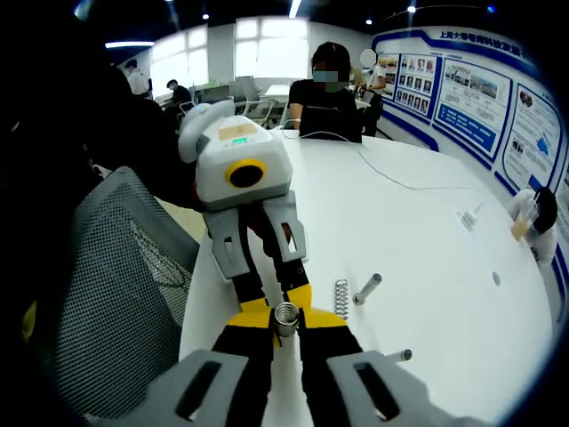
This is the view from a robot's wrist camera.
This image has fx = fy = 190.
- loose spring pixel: (342, 298)
